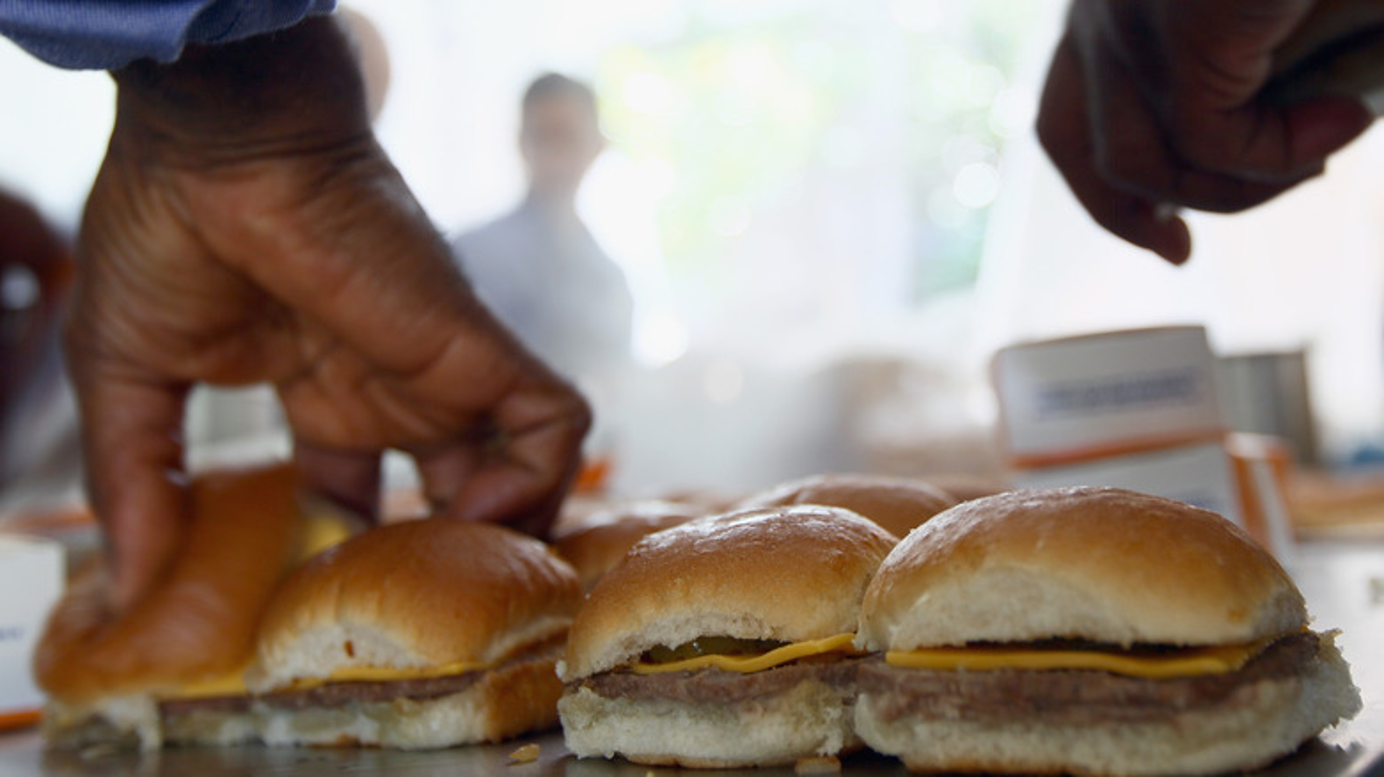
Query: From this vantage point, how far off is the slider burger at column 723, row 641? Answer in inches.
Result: Looks like 11.3 inches.
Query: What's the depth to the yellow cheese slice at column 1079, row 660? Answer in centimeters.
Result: The depth is 25.1 centimeters.
